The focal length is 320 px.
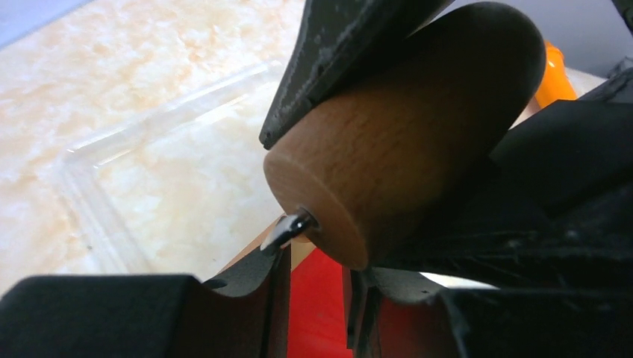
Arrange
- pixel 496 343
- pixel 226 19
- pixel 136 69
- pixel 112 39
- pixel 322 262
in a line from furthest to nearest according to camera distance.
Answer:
pixel 226 19
pixel 112 39
pixel 136 69
pixel 322 262
pixel 496 343

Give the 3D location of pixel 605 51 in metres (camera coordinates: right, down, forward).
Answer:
(0.428, -0.192, 0.480)

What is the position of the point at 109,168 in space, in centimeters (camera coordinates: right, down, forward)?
(-18.3, -0.9, 27.6)

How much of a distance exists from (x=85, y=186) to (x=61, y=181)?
0.020 m

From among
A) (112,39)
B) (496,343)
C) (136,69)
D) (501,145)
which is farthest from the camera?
(112,39)

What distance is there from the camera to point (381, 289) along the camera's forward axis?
72 millimetres

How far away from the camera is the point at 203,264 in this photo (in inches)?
9.37

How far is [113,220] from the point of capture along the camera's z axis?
249 millimetres

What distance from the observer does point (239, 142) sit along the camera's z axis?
30.8 centimetres

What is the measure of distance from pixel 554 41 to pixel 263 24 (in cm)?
44.3

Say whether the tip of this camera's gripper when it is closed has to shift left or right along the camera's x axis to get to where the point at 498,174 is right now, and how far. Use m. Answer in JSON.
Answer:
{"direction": "right", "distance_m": 0.031}

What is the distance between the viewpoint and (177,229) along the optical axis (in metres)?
0.251

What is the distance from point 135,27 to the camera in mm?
393

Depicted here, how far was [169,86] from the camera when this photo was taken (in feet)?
1.121

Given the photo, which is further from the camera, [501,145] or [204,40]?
[204,40]

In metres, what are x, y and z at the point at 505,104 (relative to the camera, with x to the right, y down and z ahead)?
(0.035, -0.014, 0.061)

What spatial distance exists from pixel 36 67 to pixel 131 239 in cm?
24.4

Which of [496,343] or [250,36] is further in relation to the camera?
[250,36]

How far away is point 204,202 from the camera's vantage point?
267mm

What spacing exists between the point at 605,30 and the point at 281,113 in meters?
0.611

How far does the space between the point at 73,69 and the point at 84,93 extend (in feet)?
0.142

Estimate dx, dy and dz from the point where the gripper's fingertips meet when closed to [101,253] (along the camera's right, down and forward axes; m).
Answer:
(-0.162, 0.035, 0.085)

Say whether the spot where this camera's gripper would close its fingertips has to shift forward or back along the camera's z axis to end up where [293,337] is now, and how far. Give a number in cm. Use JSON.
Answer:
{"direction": "forward", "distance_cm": 6.4}

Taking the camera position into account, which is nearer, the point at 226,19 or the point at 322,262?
the point at 322,262

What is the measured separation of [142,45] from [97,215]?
0.749ft

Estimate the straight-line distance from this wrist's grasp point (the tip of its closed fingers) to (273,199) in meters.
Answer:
0.133

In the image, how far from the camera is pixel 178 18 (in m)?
0.415
